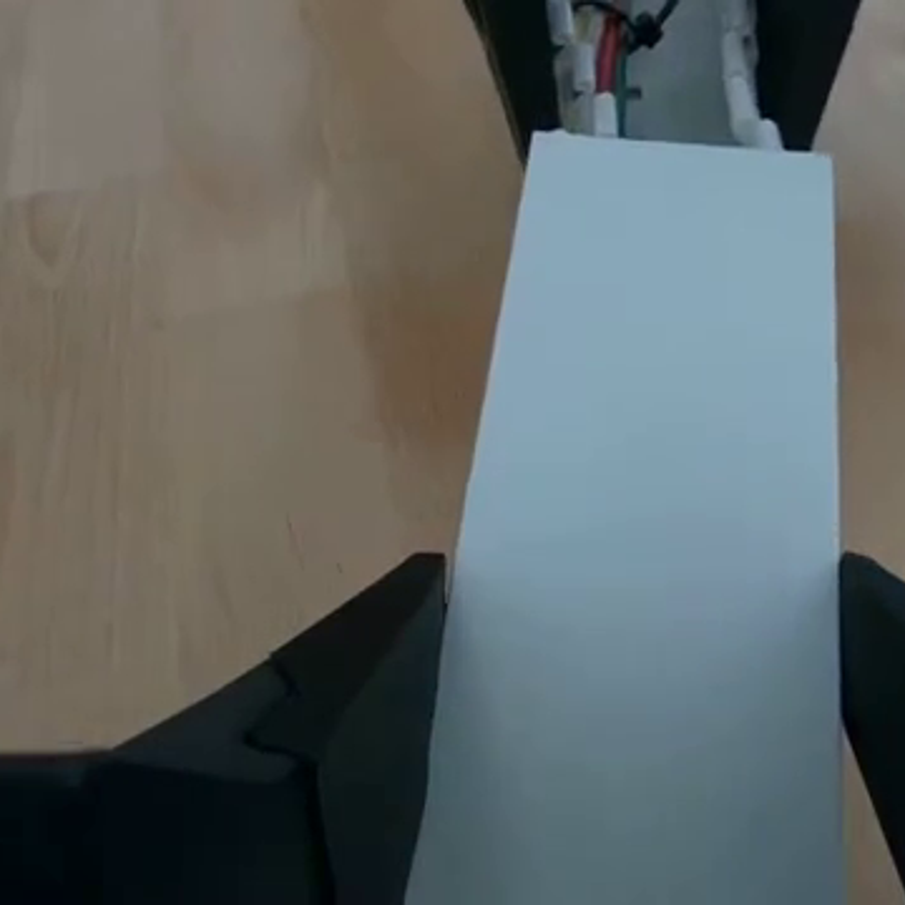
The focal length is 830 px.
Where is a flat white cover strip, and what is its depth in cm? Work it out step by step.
Position in the image: (659, 453)
Endpoints: (463, 519), (838, 519)
Span in pixels = 838 − 463 = 375 px
Actual span ≈ 4.8 cm
Distance = focal length × actual span ÷ span in pixels = 830 × 4.8 ÷ 375 = 10.6 cm
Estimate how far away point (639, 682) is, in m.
0.098
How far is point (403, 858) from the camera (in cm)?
8.5
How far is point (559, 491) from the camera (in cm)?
10.9
